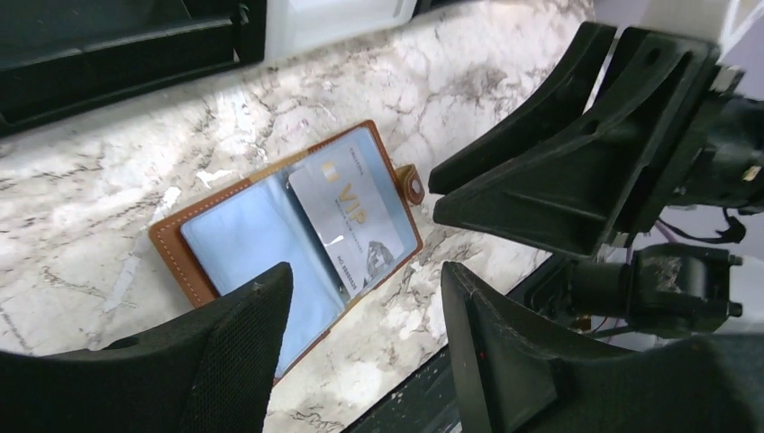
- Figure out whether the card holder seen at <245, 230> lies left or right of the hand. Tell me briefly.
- From what I can see, left.
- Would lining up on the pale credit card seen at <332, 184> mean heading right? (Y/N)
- N
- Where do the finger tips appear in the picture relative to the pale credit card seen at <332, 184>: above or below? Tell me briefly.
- The finger tips appear below the pale credit card seen at <332, 184> in the picture.
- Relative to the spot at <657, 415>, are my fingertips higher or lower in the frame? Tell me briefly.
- The fingertips are higher in the frame.
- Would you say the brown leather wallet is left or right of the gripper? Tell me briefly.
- Left, that's it.
